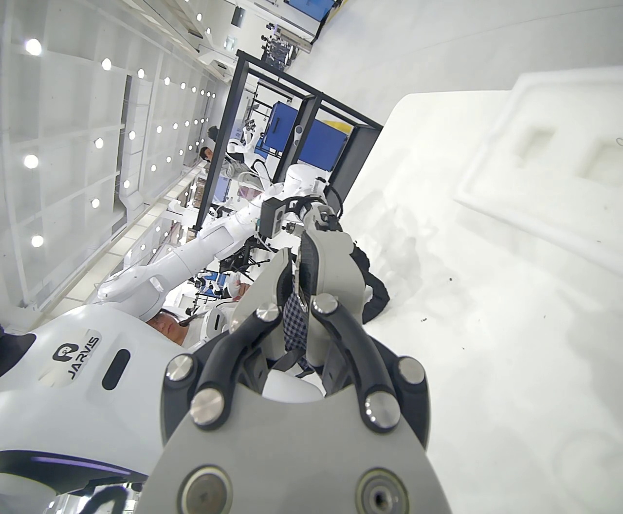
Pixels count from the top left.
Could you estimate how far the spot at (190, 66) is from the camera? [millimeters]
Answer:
Approximately 5412 mm.
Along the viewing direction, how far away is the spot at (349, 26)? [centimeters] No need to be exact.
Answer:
Approximately 320 cm.
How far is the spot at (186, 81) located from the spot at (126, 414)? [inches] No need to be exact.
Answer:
Approximately 283 in.
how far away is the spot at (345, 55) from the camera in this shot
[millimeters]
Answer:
Approximately 3009 mm.
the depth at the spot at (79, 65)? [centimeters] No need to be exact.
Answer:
Approximately 292 cm.
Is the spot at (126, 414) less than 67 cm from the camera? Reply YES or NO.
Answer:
YES.
